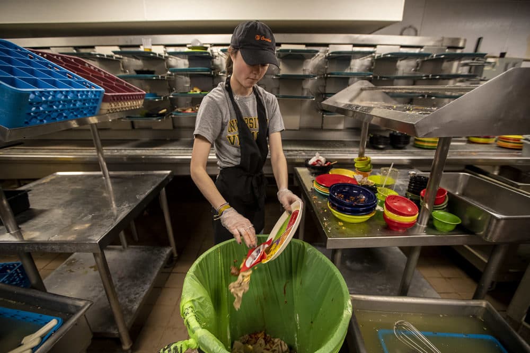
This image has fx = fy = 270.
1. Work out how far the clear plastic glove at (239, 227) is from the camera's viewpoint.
Its depth is about 95.1 centimetres.
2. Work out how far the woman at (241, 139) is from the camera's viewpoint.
Its depth is about 115.3 centimetres.
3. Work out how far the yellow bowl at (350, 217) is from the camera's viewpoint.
Its depth is about 106.2 centimetres.
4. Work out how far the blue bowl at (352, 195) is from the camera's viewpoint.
Its depth is about 119.2 centimetres.
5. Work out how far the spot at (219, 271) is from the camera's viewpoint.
Its depth is about 97.3 centimetres.
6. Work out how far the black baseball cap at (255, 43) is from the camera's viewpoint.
Its depth is about 94.9 centimetres.
